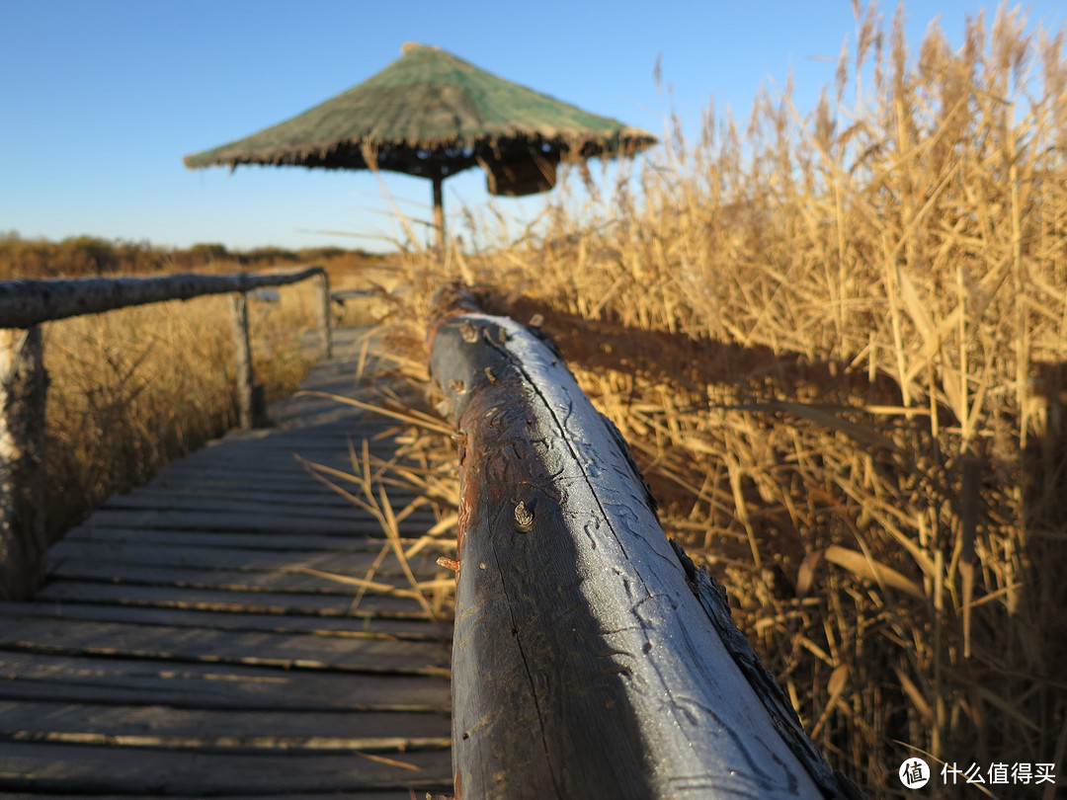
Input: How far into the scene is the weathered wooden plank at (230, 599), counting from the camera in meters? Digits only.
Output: 2.28
